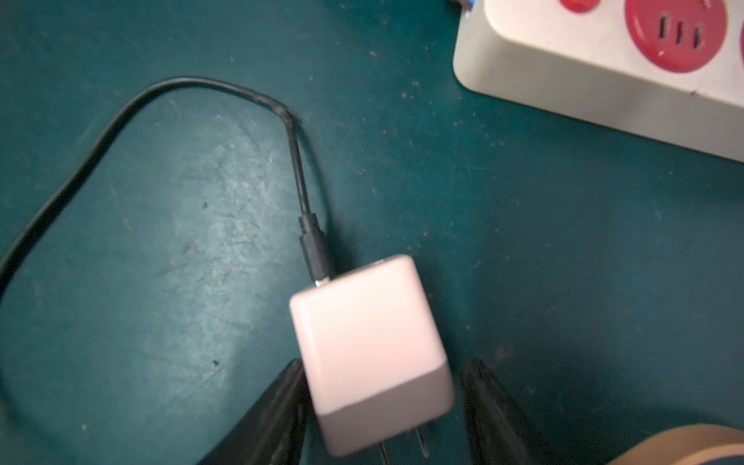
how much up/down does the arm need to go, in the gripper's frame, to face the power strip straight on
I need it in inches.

up by 3.7

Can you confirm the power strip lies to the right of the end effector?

yes

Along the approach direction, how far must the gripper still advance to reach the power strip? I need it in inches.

1.8

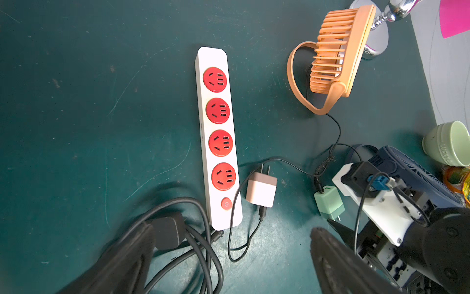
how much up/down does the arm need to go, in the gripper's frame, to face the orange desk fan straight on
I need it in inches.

up by 4.6

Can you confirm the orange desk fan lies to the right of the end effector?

yes

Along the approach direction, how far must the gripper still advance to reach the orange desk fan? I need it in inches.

8.5

